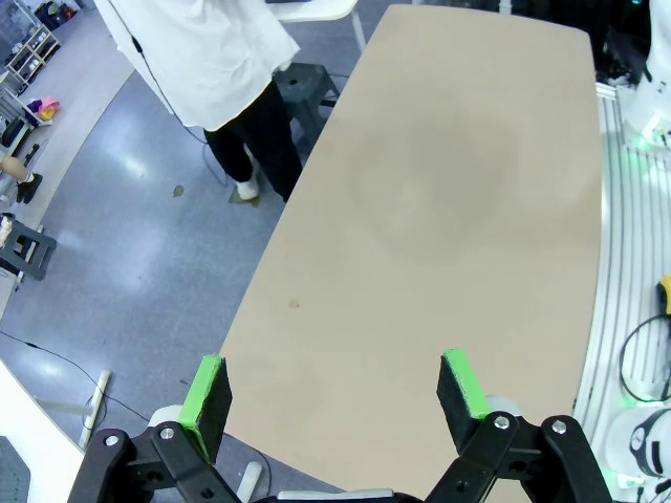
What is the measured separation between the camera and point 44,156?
2.94 meters

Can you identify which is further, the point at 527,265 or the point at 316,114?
the point at 316,114

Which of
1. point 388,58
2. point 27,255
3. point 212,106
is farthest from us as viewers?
point 27,255

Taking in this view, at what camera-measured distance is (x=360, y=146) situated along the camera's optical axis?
0.77 metres

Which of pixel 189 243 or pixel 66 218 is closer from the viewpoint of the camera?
pixel 189 243

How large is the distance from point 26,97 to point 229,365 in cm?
617.2

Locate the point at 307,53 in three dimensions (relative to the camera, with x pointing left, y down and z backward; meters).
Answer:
(0.187, -1.410, -2.365)

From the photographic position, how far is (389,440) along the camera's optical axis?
1.757 ft

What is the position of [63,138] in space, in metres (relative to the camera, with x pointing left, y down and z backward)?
(2.661, -1.170, -2.924)

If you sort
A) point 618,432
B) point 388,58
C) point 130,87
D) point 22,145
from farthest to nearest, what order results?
1. point 22,145
2. point 130,87
3. point 388,58
4. point 618,432

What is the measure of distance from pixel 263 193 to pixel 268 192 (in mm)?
29

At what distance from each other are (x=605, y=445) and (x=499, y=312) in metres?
0.37

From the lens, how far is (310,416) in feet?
1.90

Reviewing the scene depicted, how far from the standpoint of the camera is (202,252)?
6.225 feet

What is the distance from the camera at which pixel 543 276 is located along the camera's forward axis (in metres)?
0.57

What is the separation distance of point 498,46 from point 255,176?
1.43 meters

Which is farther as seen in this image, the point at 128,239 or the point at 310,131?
the point at 128,239

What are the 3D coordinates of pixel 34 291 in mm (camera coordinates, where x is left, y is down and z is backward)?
(2277, 256, -2230)

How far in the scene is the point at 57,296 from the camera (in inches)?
83.77

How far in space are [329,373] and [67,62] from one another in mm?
5787

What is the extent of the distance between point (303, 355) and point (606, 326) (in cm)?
60.3

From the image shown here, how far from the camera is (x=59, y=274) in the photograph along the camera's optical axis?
7.203 ft

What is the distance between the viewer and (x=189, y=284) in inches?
72.52
